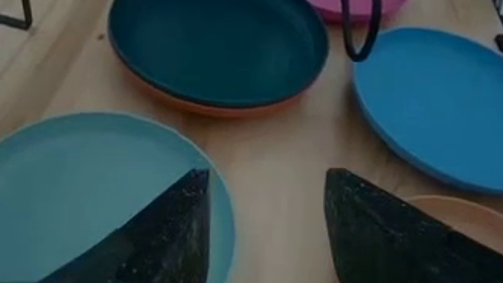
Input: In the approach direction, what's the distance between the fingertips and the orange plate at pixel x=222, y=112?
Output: 27.9cm
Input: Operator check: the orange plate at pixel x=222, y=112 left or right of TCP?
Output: left
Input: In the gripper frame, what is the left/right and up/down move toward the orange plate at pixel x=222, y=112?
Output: 1.6cm left, then 8.3cm down
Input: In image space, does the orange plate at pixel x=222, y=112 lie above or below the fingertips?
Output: above
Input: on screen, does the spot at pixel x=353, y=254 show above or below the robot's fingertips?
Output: below
